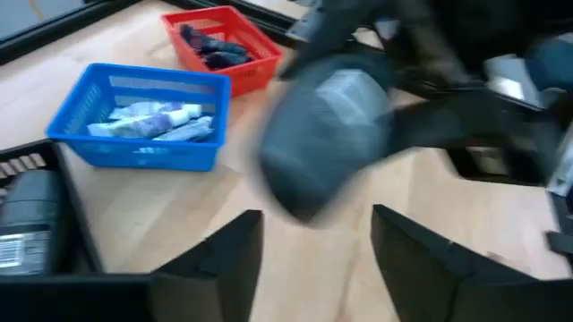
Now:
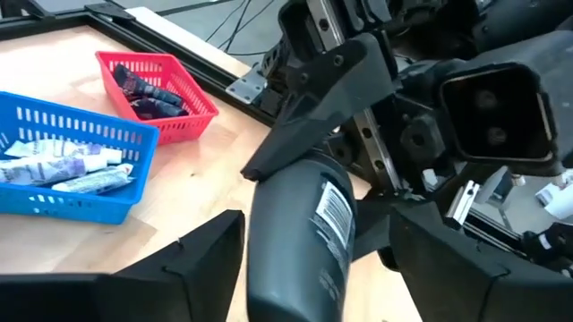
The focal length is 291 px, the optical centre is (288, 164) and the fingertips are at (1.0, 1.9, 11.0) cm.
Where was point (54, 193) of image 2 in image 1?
[152, 143]
